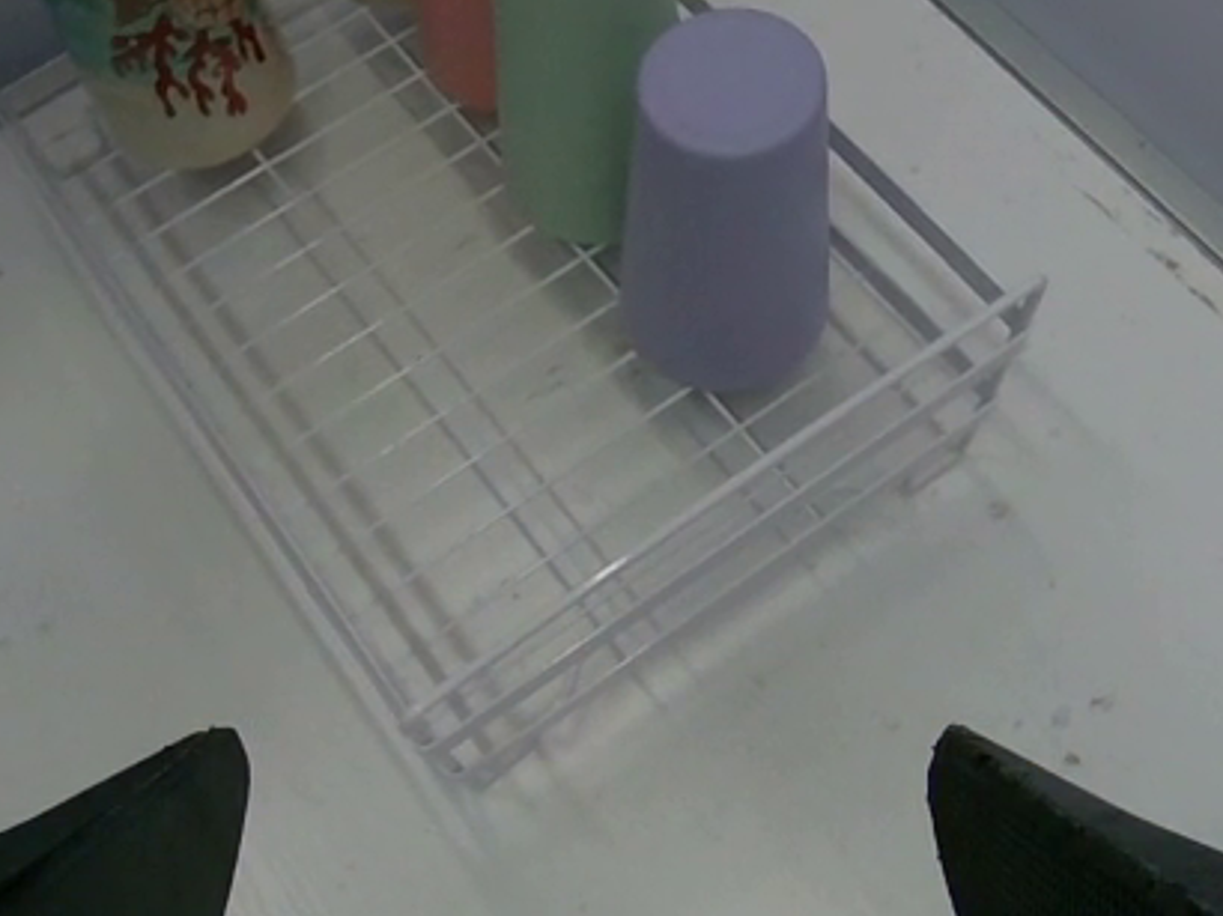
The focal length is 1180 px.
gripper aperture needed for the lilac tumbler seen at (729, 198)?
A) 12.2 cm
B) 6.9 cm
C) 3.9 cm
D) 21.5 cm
B)
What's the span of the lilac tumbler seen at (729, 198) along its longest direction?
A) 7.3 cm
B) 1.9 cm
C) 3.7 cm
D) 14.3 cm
D)
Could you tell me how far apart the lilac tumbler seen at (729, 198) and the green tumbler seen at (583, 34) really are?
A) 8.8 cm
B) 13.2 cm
A)
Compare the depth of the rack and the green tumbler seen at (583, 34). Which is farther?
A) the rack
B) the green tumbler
A)
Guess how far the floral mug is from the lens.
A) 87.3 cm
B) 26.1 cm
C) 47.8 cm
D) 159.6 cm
C)
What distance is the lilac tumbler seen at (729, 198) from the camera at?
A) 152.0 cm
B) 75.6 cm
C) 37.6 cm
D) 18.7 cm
C)
